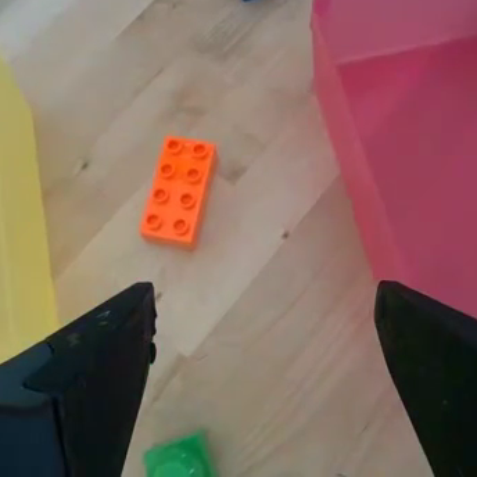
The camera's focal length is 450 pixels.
Side of the gripper the orange block at (178, 197) is on (as seen in the image): left
Looking at the gripper, you'd find the green block at (186, 455) off to the left in this shot.
The way the orange block at (178, 197) must go, vertically in the frame, to land at the green block at (186, 455) is down.
